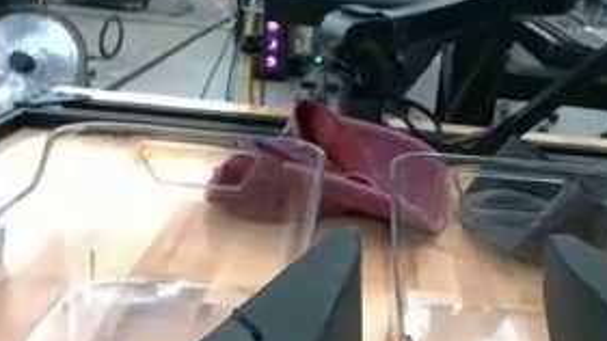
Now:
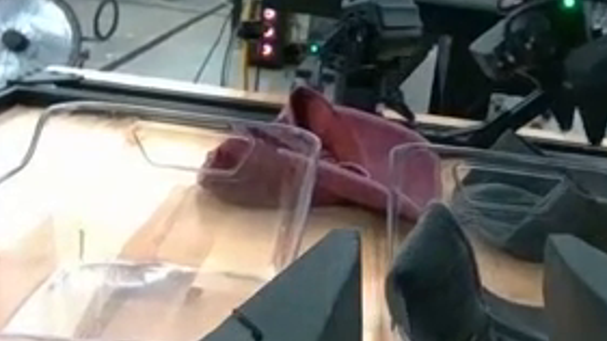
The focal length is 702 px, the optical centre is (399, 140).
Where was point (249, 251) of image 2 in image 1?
[259, 265]
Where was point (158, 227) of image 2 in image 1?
[168, 244]
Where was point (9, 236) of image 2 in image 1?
[21, 258]
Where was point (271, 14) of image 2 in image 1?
[274, 26]
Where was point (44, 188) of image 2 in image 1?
[53, 209]
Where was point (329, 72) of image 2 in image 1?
[333, 83]
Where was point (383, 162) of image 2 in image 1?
[387, 172]
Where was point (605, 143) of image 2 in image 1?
out of view
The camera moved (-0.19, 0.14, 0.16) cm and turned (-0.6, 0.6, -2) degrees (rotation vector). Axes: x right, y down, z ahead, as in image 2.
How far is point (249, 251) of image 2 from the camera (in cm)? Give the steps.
In image 1: (259, 265)
Lens distortion: small
Corrected for the turn = (259, 265) rotated by (0.6, -0.6, 2) degrees = (247, 253)
Shift in x = 247 − 249 = -2 px, too small to triangulate
Depth by eye ≈ 50.2 cm
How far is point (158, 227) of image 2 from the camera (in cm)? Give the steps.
In image 1: (168, 244)
Lens distortion: small
Corrected for the turn = (168, 244) rotated by (0.6, -0.6, 2) degrees = (157, 229)
Shift in y = 229 − 227 = 2 px, too small to triangulate
Depth by eye ≈ 51.8 cm
